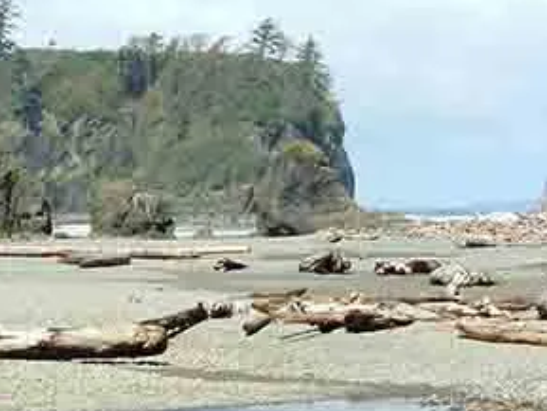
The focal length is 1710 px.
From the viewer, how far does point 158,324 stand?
22061 mm

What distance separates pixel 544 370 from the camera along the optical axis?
19496mm

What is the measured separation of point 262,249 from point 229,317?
114 ft

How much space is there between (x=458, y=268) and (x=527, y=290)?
161cm

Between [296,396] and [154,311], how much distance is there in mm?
9586

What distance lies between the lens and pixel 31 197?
7472 cm

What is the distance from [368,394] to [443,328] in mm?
4783

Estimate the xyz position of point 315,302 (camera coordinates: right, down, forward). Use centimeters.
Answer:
(62, 142, 2514)

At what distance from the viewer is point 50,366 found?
66.7 ft

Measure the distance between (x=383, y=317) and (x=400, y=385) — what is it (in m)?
4.30

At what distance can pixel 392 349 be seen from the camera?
70.8 feet

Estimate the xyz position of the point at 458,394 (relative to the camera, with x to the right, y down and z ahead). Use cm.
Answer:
(200, 204, 1830)

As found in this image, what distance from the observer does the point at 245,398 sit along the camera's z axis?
18.3 m

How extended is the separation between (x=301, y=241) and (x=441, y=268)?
3506cm

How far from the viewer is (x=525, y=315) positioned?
76.3 ft

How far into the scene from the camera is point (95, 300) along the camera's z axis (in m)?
30.8

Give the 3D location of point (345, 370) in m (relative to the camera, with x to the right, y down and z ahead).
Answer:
(0.87, 1.98, 20.53)

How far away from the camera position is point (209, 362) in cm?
2140
